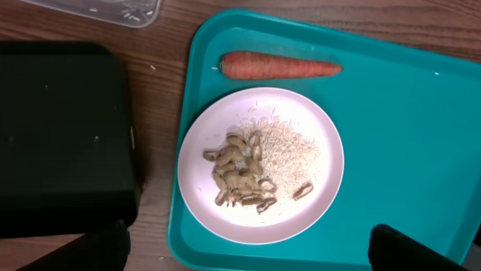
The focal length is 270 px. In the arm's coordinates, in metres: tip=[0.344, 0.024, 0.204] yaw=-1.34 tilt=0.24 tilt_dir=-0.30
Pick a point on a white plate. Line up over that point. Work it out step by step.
White plate: pixel (248, 228)
Where the gripper would land: (227, 126)
Error right in the picture ~ 0.024 m
Error up in the picture ~ -0.129 m
Picture right, in the arm's axes = (cos(yaw), sin(yaw)) = (cos(-1.34), sin(-1.34)) = (0.229, -0.973)
Picture up, in the arm's axes = (-sin(yaw), cos(yaw)) = (0.973, 0.229)
Move = error right * picture right + error up * picture up = 0.024 * (0.229, -0.973) + (-0.129) * (0.973, 0.229) = (-0.120, -0.053) m
New position = tip + move = (0.344, 0.024) + (-0.120, -0.053) = (0.224, -0.029) m
Length of the move = sqrt((-0.120)**2 + (-0.053)**2) = 0.131 m
Lined up before the move (within 0.02 m)? 0.131 >= 0.02, so no
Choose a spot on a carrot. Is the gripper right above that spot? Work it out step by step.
Carrot: pixel (244, 65)
Where the gripper would land: (227, 126)
Error right in the picture ~ 0.017 m
Error up in the picture ~ 0.063 m
Picture right, in the arm's axes = (cos(yaw), sin(yaw)) = (cos(-1.34), sin(-1.34)) = (0.229, -0.973)
Picture up, in the arm's axes = (-sin(yaw), cos(yaw)) = (0.973, 0.229)
Move = error right * picture right + error up * picture up = 0.017 * (0.229, -0.973) + 0.063 * (0.973, 0.229) = (0.065, -0.002) m
New position = tip + move = (0.344, 0.024) + (0.065, -0.002) = (0.409, 0.022) m
Length of the move = sqrt(0.065**2 + (-0.002)**2) = 0.065 m
Lined up (within 0.02 m)? 0.065 >= 0.02, so no
